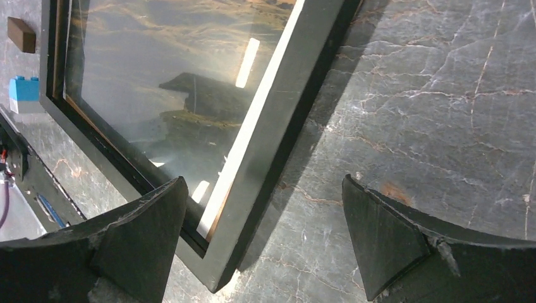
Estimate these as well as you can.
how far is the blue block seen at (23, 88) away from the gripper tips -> The gap is 430 mm.
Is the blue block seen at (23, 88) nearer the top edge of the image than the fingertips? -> Yes.
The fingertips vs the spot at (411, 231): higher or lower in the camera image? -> The fingertips are higher in the camera image.
